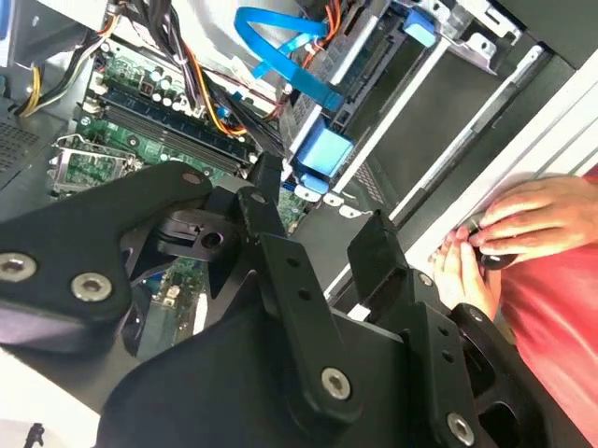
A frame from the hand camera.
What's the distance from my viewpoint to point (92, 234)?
roughly 7.4 cm
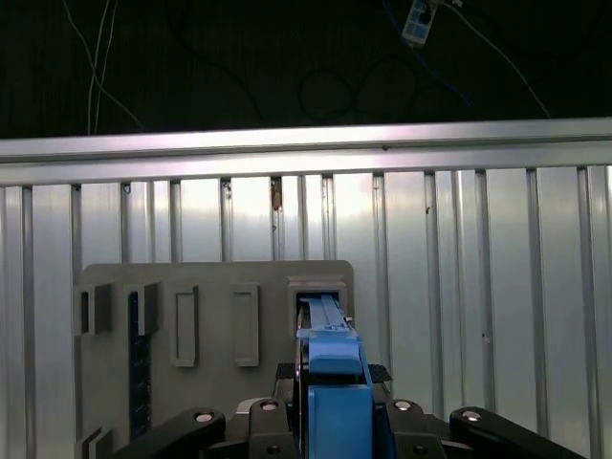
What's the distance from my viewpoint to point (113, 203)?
roughly 29.8 cm
